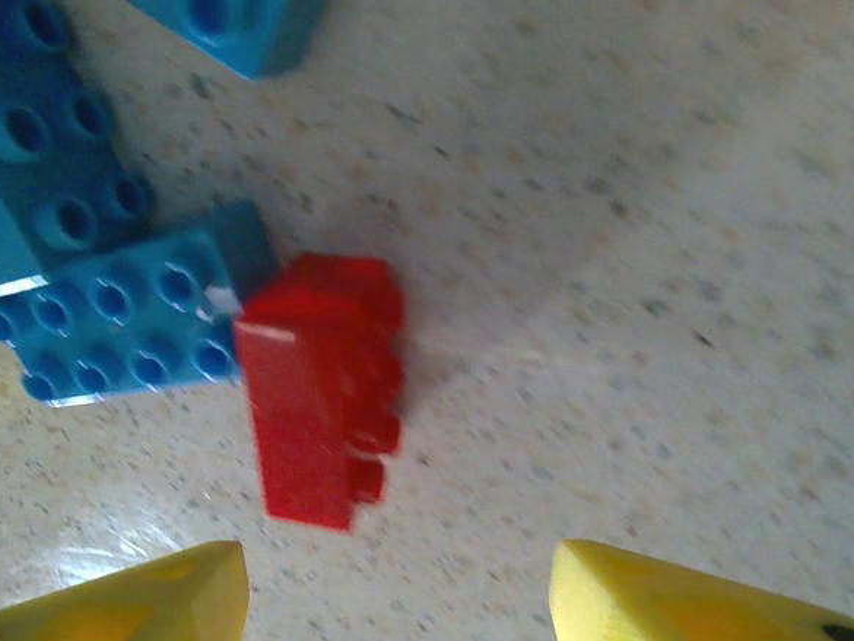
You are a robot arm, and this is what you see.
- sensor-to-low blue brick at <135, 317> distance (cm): 11.6
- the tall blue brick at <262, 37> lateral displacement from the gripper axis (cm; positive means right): -2.0
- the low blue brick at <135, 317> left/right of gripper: left
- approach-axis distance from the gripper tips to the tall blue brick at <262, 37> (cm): 2.8
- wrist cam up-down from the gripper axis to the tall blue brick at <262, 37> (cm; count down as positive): -7.7
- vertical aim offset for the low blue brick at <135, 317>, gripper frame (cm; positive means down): -2.8
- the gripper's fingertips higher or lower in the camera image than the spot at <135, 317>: lower
